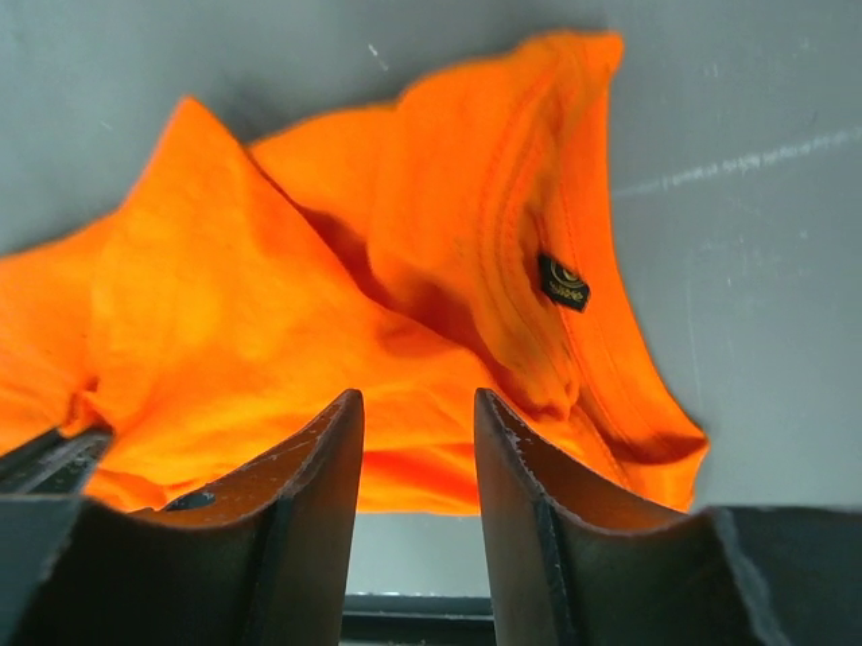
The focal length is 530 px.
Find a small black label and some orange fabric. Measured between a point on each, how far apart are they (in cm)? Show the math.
Small black label: pixel (563, 285), depth ≈ 16.4 cm
Orange fabric: pixel (357, 249), depth ≈ 16.1 cm
Offset across the image ≈ 6.5 cm
Depth offset = 16.4 − 16.1 = 0.3 cm
Total distance = √(offset across the image² + depth offset²) = √(6.5² + 0.3²) = 6.5 cm
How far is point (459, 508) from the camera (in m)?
0.210
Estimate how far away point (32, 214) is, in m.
0.223
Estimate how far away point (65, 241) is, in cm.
19.3
